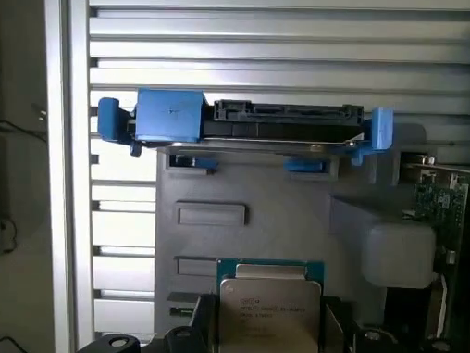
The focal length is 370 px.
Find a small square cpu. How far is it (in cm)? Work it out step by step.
Pixel: (270, 298)
Edges: (218, 317), (319, 320)
Size in pixels = sqrt((319 - 218)**2 + (320 - 317)**2) = 101 px
Actual size ~ 3.7 cm
Distance = focal length * actual size / size in pixels = 370 * 3.7 / 101 = 13.6 cm
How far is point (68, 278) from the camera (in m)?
0.32
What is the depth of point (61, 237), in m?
0.32
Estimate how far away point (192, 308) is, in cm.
28.8
